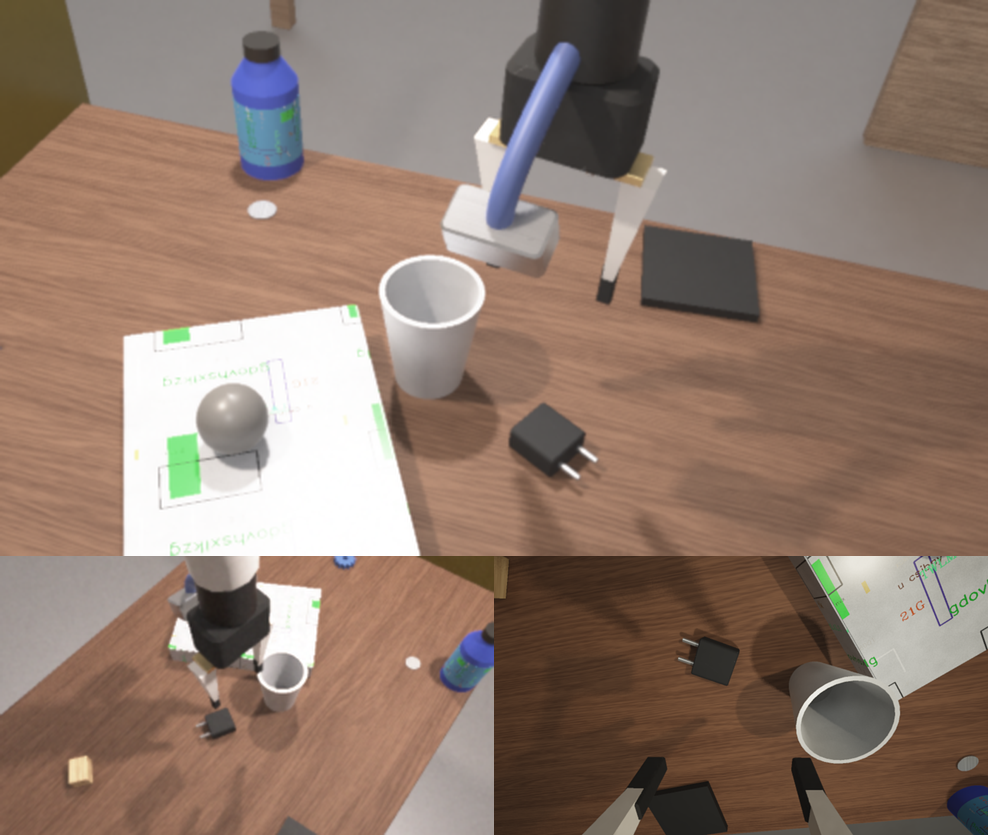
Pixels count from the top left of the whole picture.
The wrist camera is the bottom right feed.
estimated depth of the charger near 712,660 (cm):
19
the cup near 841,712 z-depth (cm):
19
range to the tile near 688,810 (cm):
28
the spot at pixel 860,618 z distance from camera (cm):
16
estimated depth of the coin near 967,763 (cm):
25
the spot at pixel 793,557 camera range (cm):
16
